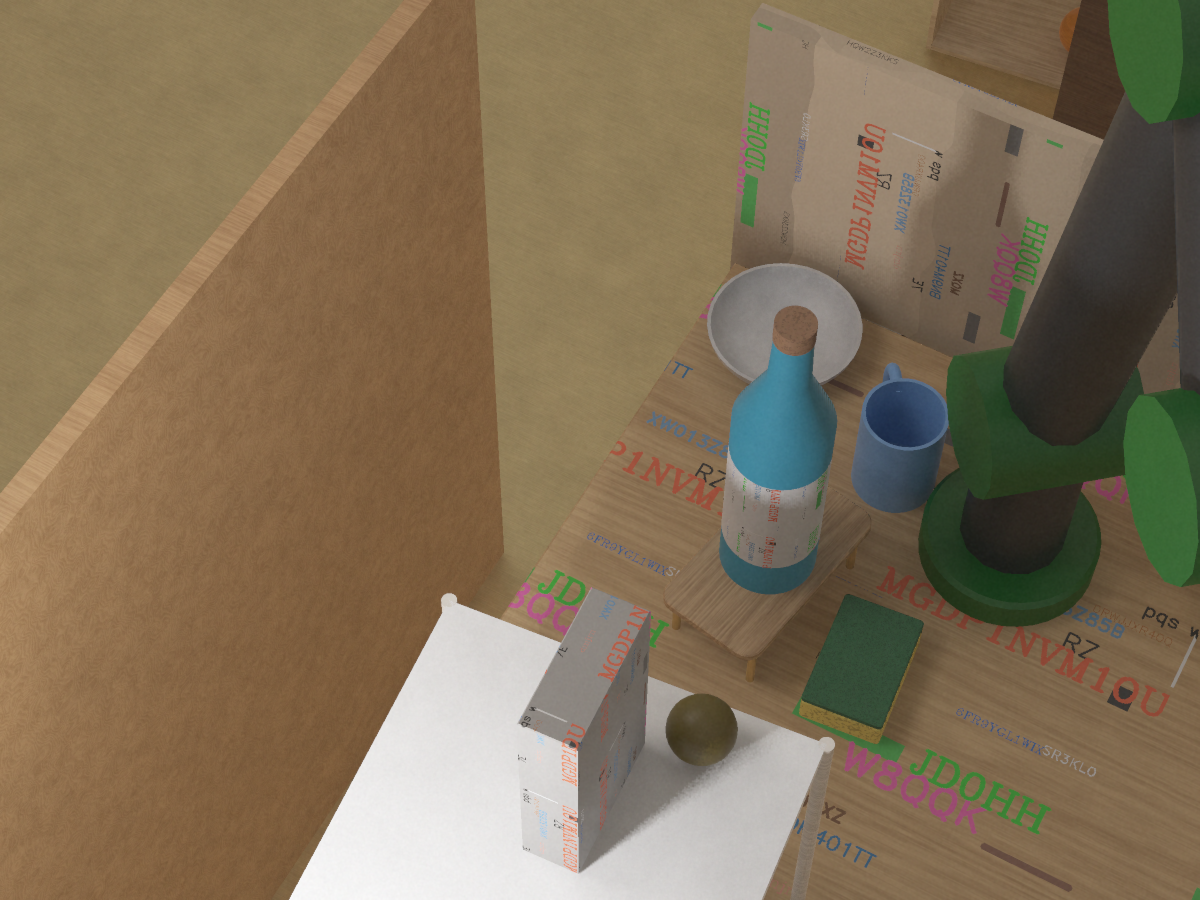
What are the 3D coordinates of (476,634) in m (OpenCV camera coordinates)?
(-0.081, 0.121, 1.582)

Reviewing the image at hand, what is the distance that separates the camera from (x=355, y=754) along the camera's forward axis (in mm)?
2615

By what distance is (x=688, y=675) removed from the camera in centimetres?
189.6

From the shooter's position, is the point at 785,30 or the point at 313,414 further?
the point at 313,414

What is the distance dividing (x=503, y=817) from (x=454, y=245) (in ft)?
2.77

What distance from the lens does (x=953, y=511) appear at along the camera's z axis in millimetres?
1939

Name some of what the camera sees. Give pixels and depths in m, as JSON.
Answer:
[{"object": "bowl", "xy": [756, 310], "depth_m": 2.083}, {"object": "ball", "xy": [701, 729], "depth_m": 1.497}]

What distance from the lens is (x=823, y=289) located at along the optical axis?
2.08 meters

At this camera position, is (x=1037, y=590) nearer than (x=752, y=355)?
Yes

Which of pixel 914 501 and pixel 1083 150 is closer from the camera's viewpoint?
pixel 1083 150

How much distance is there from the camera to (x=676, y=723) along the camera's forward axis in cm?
150.5

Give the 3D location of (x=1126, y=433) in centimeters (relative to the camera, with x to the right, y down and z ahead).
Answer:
(30.1, -0.9, 138.4)

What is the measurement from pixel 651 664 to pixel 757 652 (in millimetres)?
102

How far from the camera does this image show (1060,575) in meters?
1.91

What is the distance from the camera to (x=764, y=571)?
6.032 feet

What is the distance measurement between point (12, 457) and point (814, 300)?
1.19m

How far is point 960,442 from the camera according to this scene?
1.82m

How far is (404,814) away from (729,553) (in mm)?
430
